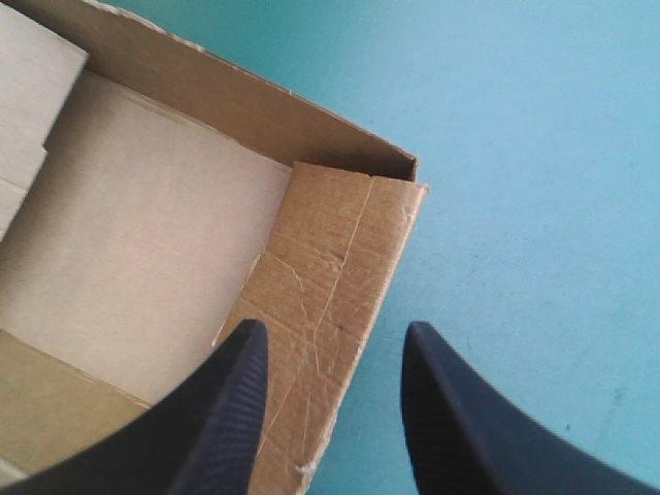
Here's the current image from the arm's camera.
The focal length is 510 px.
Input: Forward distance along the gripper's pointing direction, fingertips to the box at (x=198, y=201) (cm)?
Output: Close to 20.6 cm.
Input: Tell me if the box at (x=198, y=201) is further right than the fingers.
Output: nope
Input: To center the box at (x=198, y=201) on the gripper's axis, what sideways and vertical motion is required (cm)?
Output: It's 8.5 cm left and 2.9 cm down in the gripper's frame.
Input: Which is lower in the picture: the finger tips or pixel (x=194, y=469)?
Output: In the picture, pixel (x=194, y=469) appears lower than the finger tips.
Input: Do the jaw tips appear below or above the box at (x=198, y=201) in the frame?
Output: In the frame, the jaw tips are below the box at (x=198, y=201).
